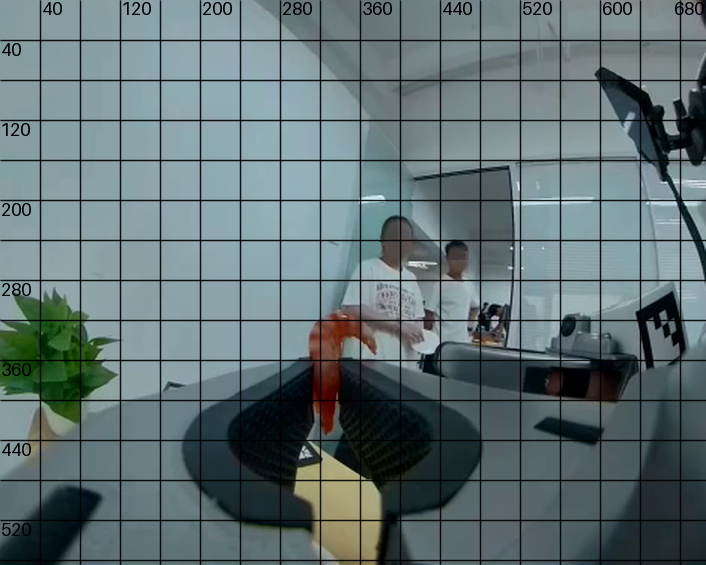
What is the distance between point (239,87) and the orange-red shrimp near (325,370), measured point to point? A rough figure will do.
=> 1.14 m.
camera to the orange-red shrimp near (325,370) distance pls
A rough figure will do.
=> 0.11 m.
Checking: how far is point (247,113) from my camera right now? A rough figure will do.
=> 0.74 m.
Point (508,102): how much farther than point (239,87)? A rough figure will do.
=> 0.84 m.
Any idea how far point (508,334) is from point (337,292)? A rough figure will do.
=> 1.25 m.
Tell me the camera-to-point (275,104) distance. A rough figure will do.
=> 0.84 m.
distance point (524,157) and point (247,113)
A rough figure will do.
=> 2.05 m.
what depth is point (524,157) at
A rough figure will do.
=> 1.48 m.
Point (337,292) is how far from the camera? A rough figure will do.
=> 1.39 m.
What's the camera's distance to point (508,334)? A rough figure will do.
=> 1.49 m.
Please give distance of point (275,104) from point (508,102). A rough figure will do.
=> 2.12 m.
